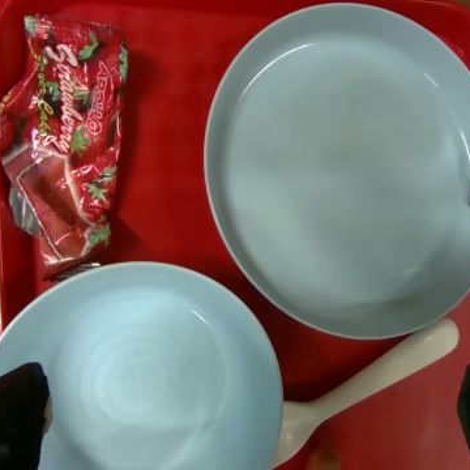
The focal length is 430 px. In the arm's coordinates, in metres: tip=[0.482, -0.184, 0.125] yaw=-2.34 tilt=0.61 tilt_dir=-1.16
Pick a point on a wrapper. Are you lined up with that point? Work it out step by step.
Wrapper: pixel (63, 144)
Going straight down, the gripper lands at: (189, 324)
Offset right in the picture: about -0.063 m
Offset up in the picture: about 0.085 m
Picture right, in the arm's axes = (cos(yaw), sin(yaw)) = (cos(-2.34), sin(-2.34)) = (-0.696, -0.718)
Picture up, in the arm's axes = (-sin(yaw), cos(yaw)) = (0.718, -0.696)
Move = offset right * picture right + offset up * picture up = -0.063 * (-0.696, -0.718) + 0.085 * (0.718, -0.696) = (0.105, -0.014) m
Goal = tip + move = (0.482, -0.184) + (0.105, -0.014) = (0.587, -0.198) m
Length of the move = sqrt(0.105^2 + (-0.014)^2) = 0.106 m
Lined up (within 0.02 m)? 0.106 >= 0.02, so no
